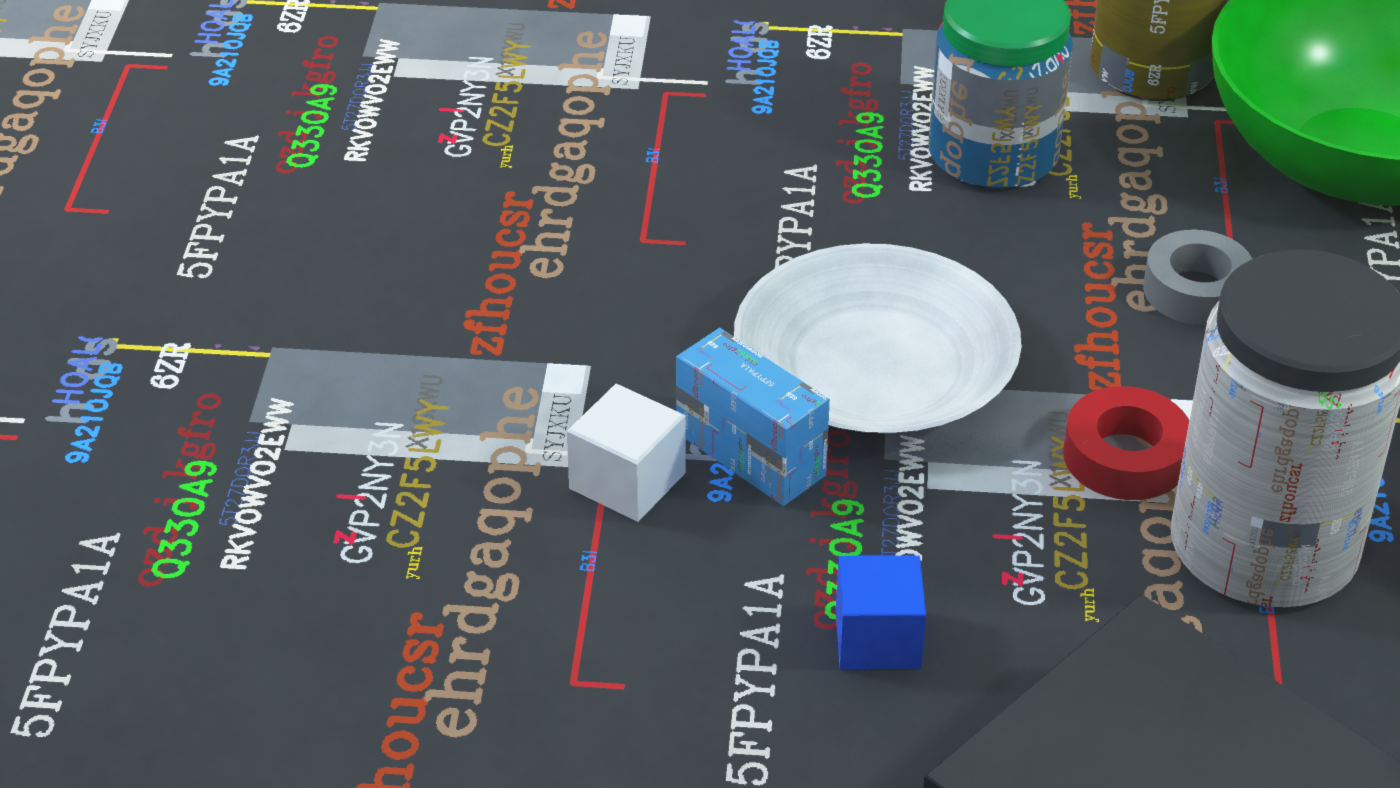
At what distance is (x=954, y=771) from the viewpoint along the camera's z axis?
105.1 cm

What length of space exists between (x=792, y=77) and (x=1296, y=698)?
21.81 inches

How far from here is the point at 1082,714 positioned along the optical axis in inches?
42.25

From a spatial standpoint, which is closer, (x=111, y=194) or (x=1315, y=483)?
(x=1315, y=483)

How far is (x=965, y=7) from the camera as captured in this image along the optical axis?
1.375m

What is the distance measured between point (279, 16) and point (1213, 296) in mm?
585

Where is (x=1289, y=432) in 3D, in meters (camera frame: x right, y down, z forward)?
(0.253, 0.017, 1.108)

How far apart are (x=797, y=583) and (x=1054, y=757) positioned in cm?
18.4

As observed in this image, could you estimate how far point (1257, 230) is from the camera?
1392 millimetres

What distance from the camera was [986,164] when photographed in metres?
1.400

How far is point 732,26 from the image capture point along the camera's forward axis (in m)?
1.533

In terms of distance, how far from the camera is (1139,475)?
122.8 centimetres

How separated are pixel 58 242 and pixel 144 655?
12.17 inches

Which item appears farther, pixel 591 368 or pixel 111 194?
pixel 111 194

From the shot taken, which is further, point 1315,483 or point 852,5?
point 852,5

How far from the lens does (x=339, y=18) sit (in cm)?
153.7

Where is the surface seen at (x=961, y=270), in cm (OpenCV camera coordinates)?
(13.5, -6.4, 133.0)
